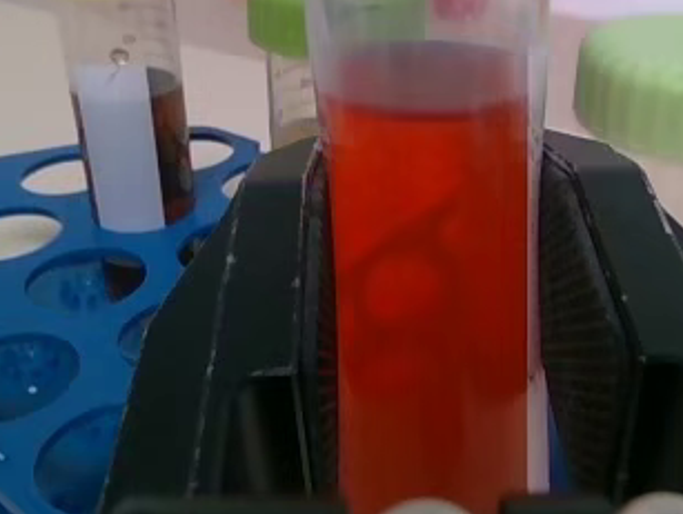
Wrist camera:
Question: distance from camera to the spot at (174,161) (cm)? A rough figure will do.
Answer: 22 centimeters.

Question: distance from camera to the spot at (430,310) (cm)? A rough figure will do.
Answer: 9 centimeters.

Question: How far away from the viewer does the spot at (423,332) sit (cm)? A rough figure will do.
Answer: 9 centimeters.

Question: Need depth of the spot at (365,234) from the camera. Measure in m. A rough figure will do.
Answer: 0.09 meters.

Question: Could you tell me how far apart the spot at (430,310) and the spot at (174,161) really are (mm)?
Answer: 140 millimeters.

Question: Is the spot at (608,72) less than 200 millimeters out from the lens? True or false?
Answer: True.

